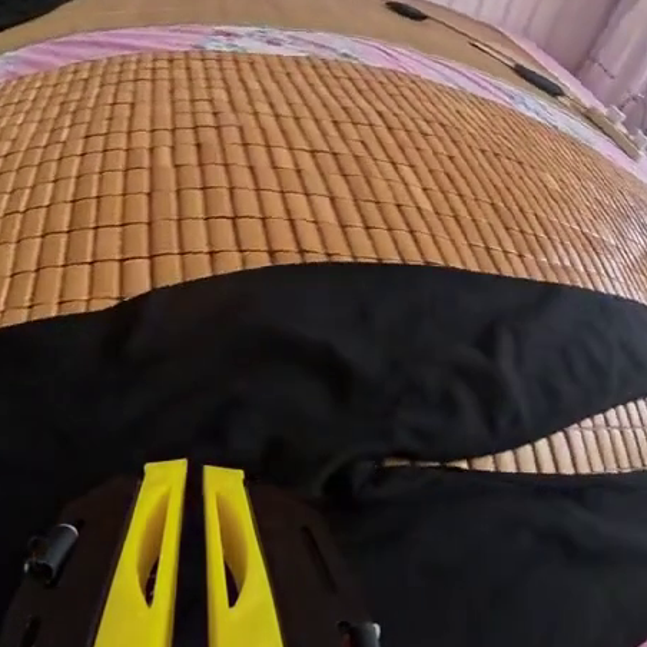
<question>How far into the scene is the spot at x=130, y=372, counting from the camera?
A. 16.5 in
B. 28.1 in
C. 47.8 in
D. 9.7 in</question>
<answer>D</answer>
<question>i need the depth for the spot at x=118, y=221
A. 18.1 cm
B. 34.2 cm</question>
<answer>B</answer>
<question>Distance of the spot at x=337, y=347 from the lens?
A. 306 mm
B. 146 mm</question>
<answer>A</answer>
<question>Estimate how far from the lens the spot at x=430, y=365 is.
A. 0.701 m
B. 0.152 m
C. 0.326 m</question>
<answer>C</answer>
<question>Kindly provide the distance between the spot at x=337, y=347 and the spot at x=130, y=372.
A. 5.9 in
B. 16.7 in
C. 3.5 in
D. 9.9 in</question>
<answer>A</answer>
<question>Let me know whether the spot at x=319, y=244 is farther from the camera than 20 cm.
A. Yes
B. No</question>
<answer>A</answer>
